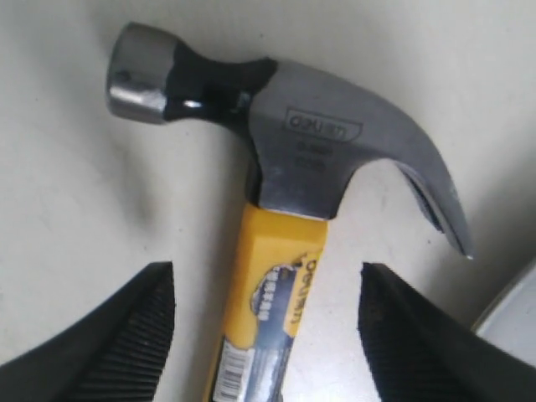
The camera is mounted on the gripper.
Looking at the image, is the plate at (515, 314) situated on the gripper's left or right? Right.
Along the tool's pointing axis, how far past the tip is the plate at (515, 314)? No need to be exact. 3 cm.
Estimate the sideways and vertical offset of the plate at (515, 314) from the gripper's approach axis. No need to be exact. Right: 9 cm, then down: 3 cm.
